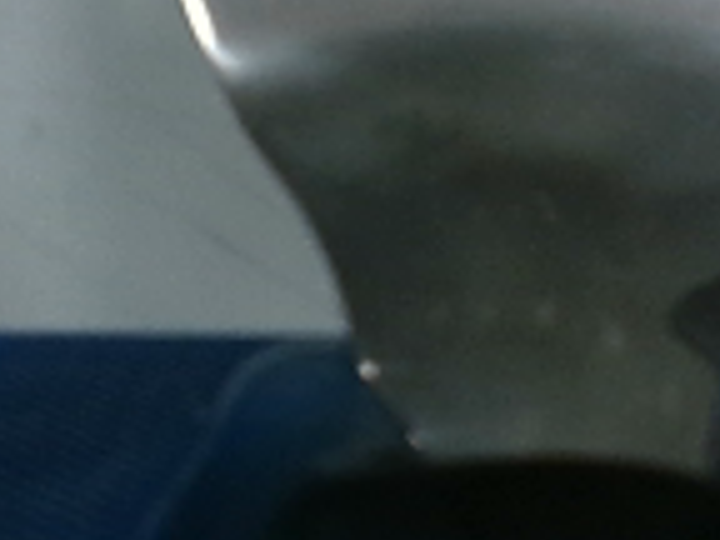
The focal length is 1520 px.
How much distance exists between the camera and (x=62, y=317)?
5.96 inches

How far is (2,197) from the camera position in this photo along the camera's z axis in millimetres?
157

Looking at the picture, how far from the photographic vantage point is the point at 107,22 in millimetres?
165

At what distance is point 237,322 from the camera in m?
0.150

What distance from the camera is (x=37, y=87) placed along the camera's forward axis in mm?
162
